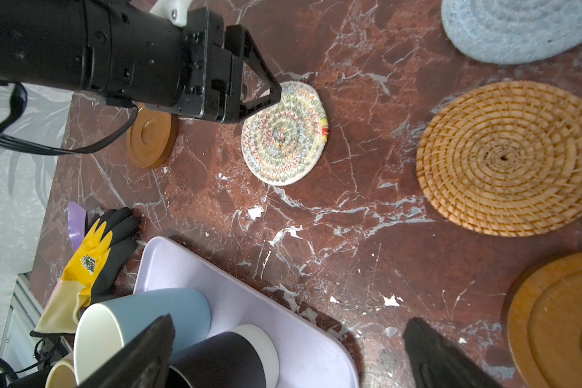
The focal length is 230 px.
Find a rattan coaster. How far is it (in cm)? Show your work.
Pixel: (513, 157)
Edge pixels: (513, 81), (513, 236)
Span in pixels = 236 − 81 = 155 px
Actual span ≈ 10.6 cm
Depth = focal length × actual span / span in pixels = 230 × 10.6 / 155 = 15.7 cm
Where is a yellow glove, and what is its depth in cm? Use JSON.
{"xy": [88, 265], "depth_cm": 39.0}
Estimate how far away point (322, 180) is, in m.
0.23
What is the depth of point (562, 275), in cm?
14.6
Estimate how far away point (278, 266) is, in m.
0.25
